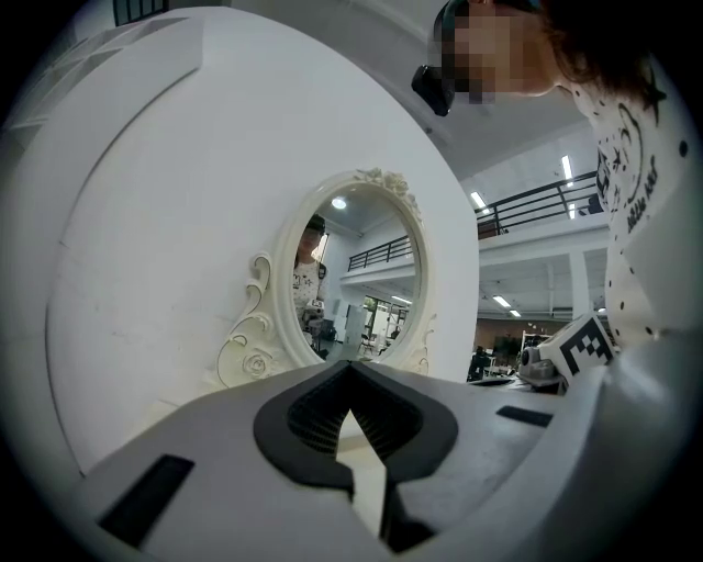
**Question:** Tell me the distance between the camera and the spot at (240, 369). (Unit: meters)
**Answer:** roughly 0.284m

**Question:** Would you say the spot at (204, 259) sits under 0.2m away from the camera?
**Answer:** no

**Question:** Along the viewing direction, how far away is the spot at (401, 193), in meters?
**Answer:** roughly 0.532m

**Question:** Compute the norm of the vector from the spot at (367, 154) to the spot at (315, 176). (Unit: meters)
**Answer:** roughly 0.260m

**Question:** Relative to the camera, is the spot at (315, 176) farther off than the spot at (367, 154)?
**Answer:** no

**Question:** Tell me which of the spot at (216, 283) and the spot at (464, 167) sits nearer to the lens.
**Answer:** the spot at (216, 283)

